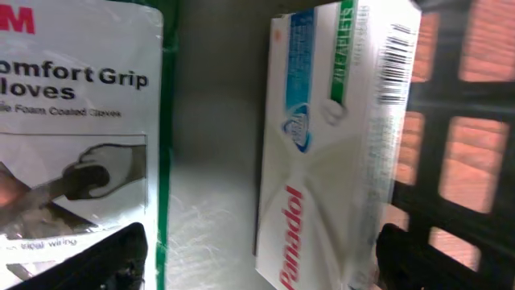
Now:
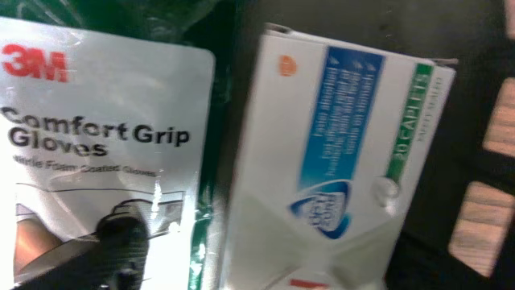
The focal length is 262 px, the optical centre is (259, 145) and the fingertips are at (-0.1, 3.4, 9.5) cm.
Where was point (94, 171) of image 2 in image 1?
[63, 113]
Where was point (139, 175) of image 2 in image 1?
[106, 116]
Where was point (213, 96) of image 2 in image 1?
[164, 45]
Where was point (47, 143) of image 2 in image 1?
[16, 89]
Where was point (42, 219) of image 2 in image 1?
[10, 167]
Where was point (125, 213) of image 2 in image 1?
[93, 161]
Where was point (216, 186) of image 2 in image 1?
[174, 129]
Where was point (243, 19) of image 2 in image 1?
out of view
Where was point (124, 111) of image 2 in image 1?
[88, 57]
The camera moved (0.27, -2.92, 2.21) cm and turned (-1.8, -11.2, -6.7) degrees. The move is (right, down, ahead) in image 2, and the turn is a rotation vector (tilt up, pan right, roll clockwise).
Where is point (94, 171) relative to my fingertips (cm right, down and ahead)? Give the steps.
Match in image 1: (63, 113)
Lens distortion: small
With the camera's turn undone = (63, 113) rotated by (1.8, 11.2, 6.7) degrees = (137, 91)
Disparity in y = 91 − 171 = -80 px
Pixels from centre = 91 − 145 = -54 px
Depth = (focal length × move down − pixels from centre × move ahead) ÷ disparity = (262 × (-2.92) − (-54) × 2.21) ÷ (-80) = (-765.04 − (-119.34)) ÷ (-80) = -645.7 ÷ (-80) = 8.1 cm
Right of the camera = (x − centre x) × depth ÷ focal length = (94 − 259) × 8.1 ÷ 262 = -5.1 cm
Down from the camera = (y − centre y) × depth ÷ focal length = (171 − 145) × 8.1 ÷ 262 = 0.8 cm
Offset = (right, down, depth) − fingertips = (-5.1, 0.8, 8.1) − (-0.1, 3.4, 9.5) = (-5.0, -2.6, -1.4) cm
Is that point where the fingertips would close? no
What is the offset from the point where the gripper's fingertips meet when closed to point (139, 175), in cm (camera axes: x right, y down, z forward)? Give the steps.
Match in image 1: (106, 116)
Lens distortion: small
With the camera's turn undone = (106, 116) rotated by (1.8, 11.2, 6.7) degrees = (172, 97)
Disparity in y = 97 − 175 = -78 px
Pixels from centre = 97 − 145 = -48 px
Depth = (focal length × move down − pixels from centre × move ahead) ÷ disparity = (262 × (-2.92) − (-48) × 2.21) ÷ (-78) = (-765.04 − (-106.08)) ÷ (-78) = -658.96 ÷ (-78) = 8.4 cm
Right of the camera = (x − centre x) × depth ÷ focal length = (139 − 259) × 8.4 ÷ 262 = -3.8 cm
Down from the camera = (y − centre y) × depth ÷ focal length = (175 − 145) × 8.4 ÷ 262 = 1.0 cm
Offset = (right, down, depth) − fingertips = (-3.8, 1.0, 8.4) − (-0.1, 3.4, 9.5) = (-3.7, -2.4, -1.1) cm
Is that point where the fingertips would close? no
